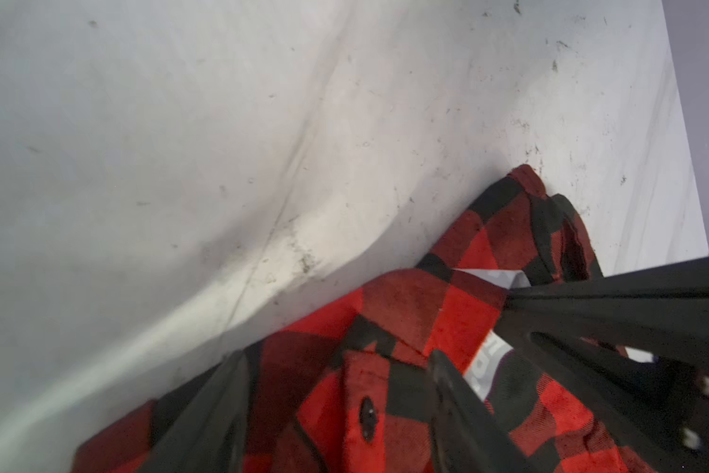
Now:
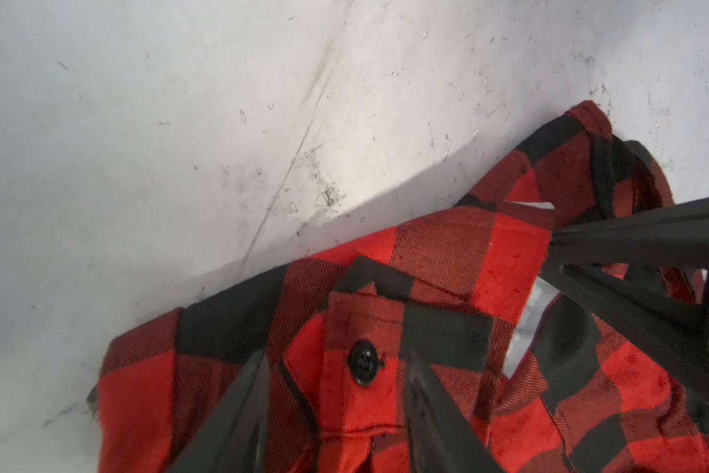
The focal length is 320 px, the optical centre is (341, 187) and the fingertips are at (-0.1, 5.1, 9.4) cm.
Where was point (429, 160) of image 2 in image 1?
[395, 222]
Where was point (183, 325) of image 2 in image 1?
[158, 416]
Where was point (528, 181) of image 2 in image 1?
[482, 239]
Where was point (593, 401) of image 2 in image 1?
[534, 429]
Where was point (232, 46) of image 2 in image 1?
[213, 123]
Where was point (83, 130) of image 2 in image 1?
[54, 215]
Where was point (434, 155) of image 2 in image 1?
[400, 217]
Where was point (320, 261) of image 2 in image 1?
[295, 332]
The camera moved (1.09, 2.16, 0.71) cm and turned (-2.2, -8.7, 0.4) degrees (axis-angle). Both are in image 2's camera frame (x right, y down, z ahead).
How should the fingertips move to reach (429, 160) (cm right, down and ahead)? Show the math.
Match in image 1: (395, 222)
Lens distortion: small, but non-square pixels can throw off triangulation
Estimated depth: about 15.0 cm
Right of the camera = (x - centre x) * depth / focal length = (429 - 341) * 15.0 / 320 = 4.1 cm
Down from the camera = (y - centre y) * depth / focal length = (160 - 187) * 15.0 / 320 = -1.3 cm
From the fingertips = (right, down, depth) - fingertips = (4.1, -1.3, 15.0) - (-0.1, 5.1, 9.4) = (4.2, -6.4, 5.6) cm
Between the fingers? no
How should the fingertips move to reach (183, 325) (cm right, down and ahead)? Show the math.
Match in image 1: (158, 416)
Lens distortion: small, but non-square pixels can throw off triangulation
Estimated depth: about 10.4 cm
Right of the camera: about -5.1 cm
Down from the camera: about 4.2 cm
From the fingertips = (right, down, depth) - fingertips = (-5.1, 4.2, 10.4) - (-0.1, 5.1, 9.4) = (-5.0, -0.9, 1.0) cm
Between the fingers? no
